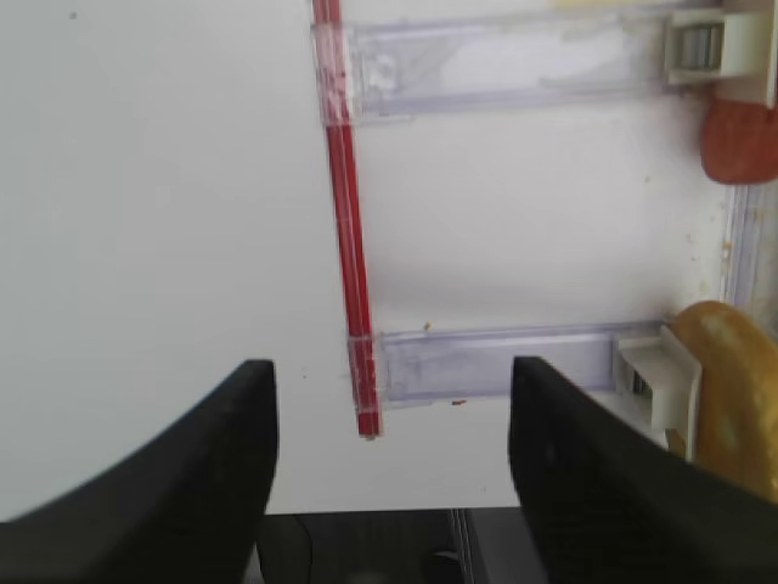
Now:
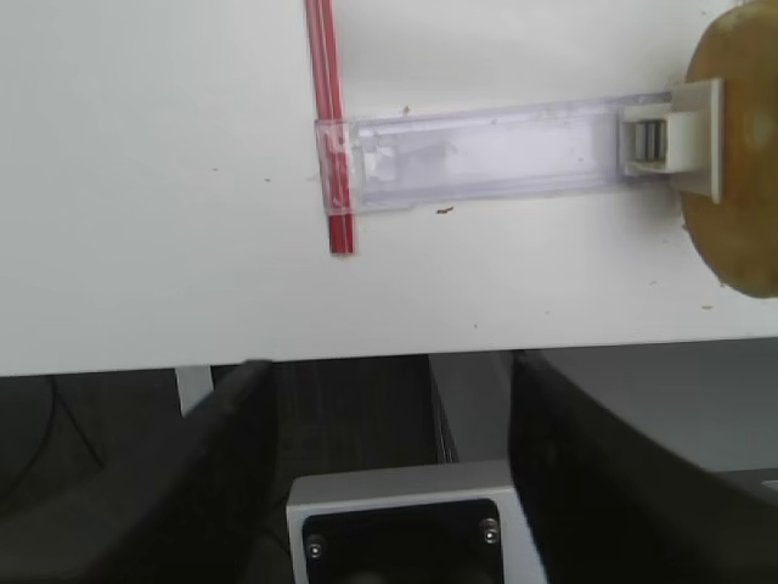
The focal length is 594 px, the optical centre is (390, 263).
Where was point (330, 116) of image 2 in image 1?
[360, 331]
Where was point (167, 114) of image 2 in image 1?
[216, 325]
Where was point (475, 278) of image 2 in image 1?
[484, 455]
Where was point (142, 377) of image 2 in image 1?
hidden
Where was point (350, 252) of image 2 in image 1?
[376, 434]
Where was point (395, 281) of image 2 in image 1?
[415, 456]
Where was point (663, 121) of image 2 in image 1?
[649, 386]
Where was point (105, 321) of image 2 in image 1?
hidden
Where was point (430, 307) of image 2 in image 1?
[445, 477]
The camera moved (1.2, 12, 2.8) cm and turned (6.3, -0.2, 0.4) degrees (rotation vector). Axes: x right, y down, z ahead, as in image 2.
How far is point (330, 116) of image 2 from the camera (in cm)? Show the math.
In image 1: (360, 331)
Lens distortion: small
With the camera's turn undone = (360, 331) rotated by (-6.3, 0.2, -0.4) degrees = (362, 398)
Disparity in y = 398 − 116 = 282 px
Pixels from centre = 398 − 263 = 135 px
Depth = (focal length × move down − pixels from centre × move ahead) ÷ disparity = (594 × 12 − 135 × 2.8) ÷ 282 = (7128 − 378) ÷ 282 = 6750 ÷ 282 = 23.9 cm
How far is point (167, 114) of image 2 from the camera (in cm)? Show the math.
In image 1: (216, 325)
Lens distortion: small
With the camera's turn undone = (216, 325) rotated by (-6.3, 0.2, -0.4) degrees = (216, 393)
Disparity in y = 393 − 114 = 279 px
Pixels from centre = 393 − 263 = 130 px
Depth = (focal length × move down − pixels from centre × move ahead) ÷ disparity = (594 × 12 − 130 × 2.8) ÷ 279 = (7128 − 364) ÷ 279 = 6764 ÷ 279 = 24.2 cm
